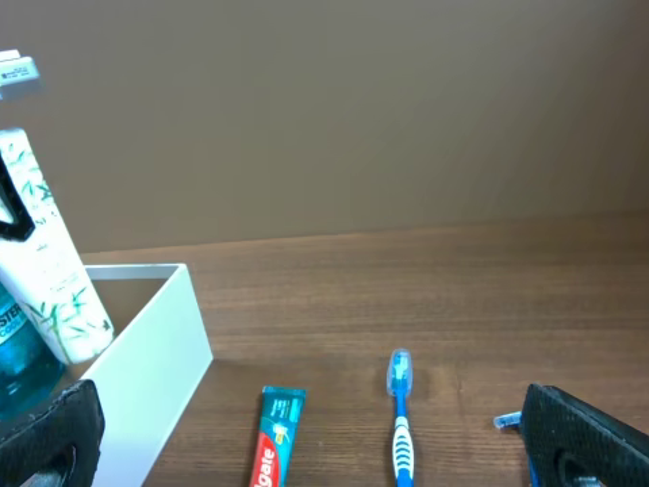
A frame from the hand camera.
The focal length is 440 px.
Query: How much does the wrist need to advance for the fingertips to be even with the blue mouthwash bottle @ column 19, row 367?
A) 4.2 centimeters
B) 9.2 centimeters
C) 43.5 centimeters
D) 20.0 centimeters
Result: D
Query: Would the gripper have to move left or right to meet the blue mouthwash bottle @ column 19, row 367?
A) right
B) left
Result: B
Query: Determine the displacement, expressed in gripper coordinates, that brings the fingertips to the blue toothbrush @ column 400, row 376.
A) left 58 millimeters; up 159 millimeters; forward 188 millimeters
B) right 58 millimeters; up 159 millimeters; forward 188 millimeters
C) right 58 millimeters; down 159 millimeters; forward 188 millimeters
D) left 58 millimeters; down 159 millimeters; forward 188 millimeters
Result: C
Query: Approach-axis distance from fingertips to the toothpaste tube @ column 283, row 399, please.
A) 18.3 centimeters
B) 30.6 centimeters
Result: A
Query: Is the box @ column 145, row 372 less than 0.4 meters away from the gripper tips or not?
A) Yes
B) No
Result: A
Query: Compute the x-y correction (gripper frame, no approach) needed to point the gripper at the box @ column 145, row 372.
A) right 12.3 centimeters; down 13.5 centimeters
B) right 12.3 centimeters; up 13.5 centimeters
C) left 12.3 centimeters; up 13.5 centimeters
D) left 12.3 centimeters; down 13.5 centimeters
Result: D
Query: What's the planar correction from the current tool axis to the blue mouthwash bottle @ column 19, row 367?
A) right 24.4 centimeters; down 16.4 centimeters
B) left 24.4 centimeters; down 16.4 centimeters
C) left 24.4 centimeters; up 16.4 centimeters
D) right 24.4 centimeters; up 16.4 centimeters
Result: B
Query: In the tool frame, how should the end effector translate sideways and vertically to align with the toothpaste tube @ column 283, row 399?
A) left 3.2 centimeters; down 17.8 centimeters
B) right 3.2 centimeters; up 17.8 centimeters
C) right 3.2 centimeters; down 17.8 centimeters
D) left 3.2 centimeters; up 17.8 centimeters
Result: A
